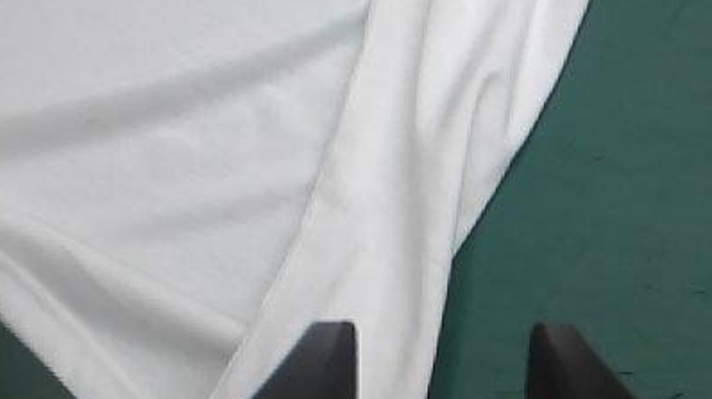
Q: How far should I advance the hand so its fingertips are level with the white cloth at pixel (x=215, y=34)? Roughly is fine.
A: About 323 millimetres along the axis.
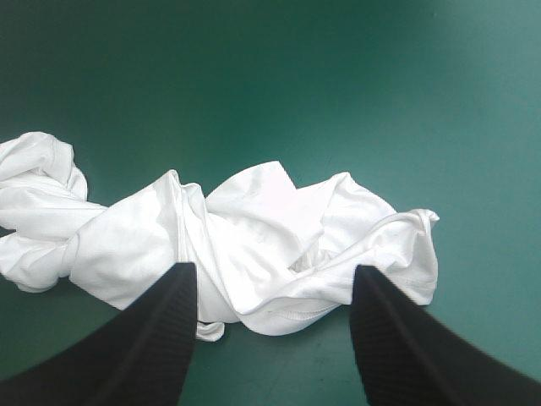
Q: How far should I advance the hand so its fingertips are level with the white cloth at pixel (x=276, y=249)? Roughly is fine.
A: About 192 millimetres along the axis.
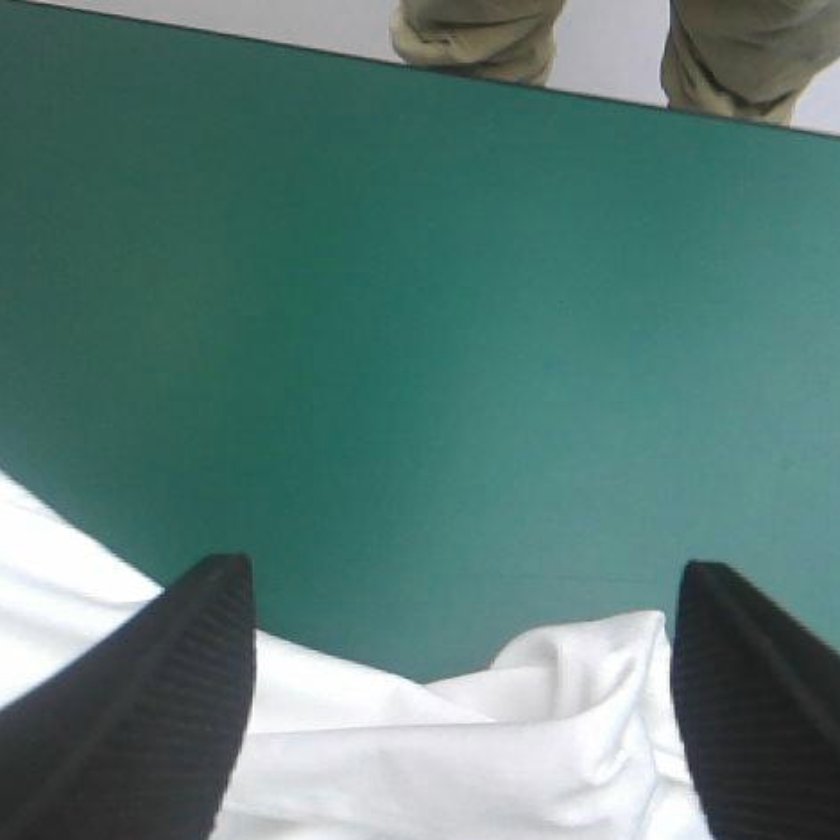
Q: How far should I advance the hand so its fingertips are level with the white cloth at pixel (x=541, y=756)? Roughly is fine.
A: About 97 millimetres along the axis.
